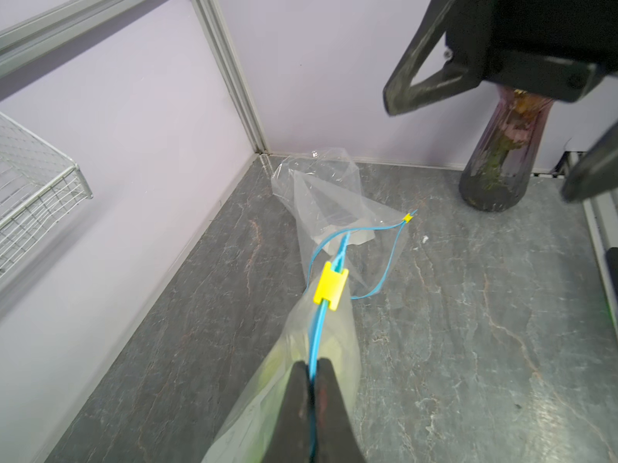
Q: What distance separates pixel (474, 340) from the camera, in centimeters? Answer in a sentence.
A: From where the picture was taken, pixel (474, 340) is about 36.6 cm away.
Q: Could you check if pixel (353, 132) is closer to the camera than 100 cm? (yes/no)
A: yes
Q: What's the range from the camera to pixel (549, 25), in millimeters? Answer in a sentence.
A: Pixel (549, 25) is at a depth of 108 mm.
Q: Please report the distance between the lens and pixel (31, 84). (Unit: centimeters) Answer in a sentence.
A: The range from the camera to pixel (31, 84) is 35.5 cm.
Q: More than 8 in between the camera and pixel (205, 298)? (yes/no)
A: yes
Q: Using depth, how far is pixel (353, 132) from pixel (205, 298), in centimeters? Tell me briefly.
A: Straight-line distance, pixel (353, 132) to pixel (205, 298): 49.9 cm.
